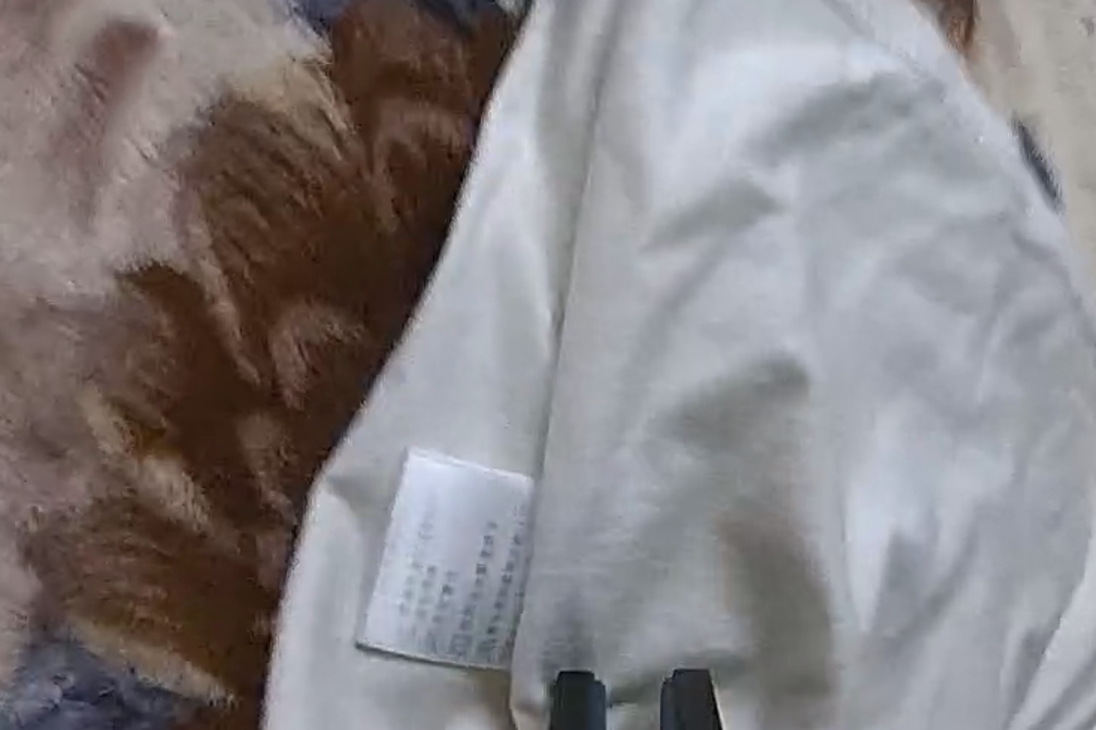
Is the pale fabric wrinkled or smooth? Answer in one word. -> Wrinkled
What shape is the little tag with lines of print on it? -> Roughly rectangular
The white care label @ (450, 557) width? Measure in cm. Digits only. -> 2.0
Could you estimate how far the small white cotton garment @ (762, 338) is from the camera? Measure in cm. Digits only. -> 12.6
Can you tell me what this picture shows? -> A pale piece of clothing with a printed tag lies on a fuzzy brown, cream and dark blue-grey cloth, with two dark gripper tips at the bottom edge.
